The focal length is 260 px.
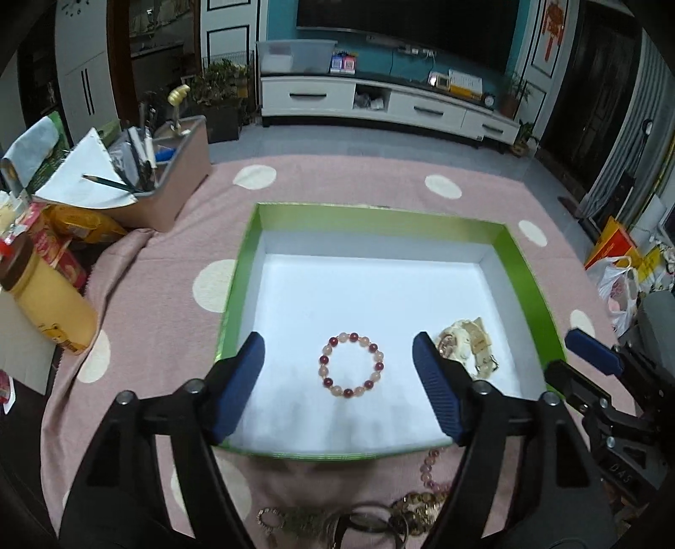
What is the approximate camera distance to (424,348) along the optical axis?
100 millimetres

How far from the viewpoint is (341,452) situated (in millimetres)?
166

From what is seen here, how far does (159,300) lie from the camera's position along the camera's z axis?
23.2 centimetres

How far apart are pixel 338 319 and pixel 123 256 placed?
0.893 ft

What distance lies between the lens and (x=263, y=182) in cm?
37.4

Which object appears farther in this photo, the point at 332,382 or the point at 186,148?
the point at 186,148

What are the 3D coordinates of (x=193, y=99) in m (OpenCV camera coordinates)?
(-0.988, -1.156, 1.299)

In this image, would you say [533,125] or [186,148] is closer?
[186,148]

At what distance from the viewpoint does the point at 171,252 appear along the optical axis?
0.275 meters

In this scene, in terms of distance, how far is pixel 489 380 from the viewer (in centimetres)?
20.8

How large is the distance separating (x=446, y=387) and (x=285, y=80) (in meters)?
1.739

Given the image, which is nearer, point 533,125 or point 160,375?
point 160,375

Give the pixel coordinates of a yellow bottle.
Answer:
(50, 308)

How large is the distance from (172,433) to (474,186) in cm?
54.6

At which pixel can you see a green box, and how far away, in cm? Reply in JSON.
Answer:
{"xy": [240, 270], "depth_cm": 18.8}

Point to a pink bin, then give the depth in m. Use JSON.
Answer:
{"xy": [168, 186], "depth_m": 0.274}

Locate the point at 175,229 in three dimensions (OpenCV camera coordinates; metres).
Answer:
(-0.219, -0.051, 0.299)

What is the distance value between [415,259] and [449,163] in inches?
59.40

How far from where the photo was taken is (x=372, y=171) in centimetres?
41.9

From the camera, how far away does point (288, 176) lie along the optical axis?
0.389 metres
